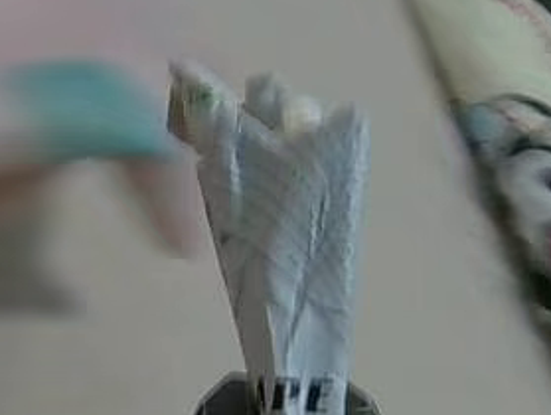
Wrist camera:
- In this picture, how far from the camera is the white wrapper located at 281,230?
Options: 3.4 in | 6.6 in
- 3.4 in
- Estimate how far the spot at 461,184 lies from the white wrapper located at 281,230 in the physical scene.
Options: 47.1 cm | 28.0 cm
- 47.1 cm
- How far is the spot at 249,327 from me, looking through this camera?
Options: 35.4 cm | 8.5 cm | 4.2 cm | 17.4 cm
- 8.5 cm
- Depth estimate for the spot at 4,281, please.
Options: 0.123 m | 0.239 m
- 0.239 m
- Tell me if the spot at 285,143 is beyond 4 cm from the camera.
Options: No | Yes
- Yes
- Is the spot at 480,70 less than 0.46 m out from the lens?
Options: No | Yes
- No
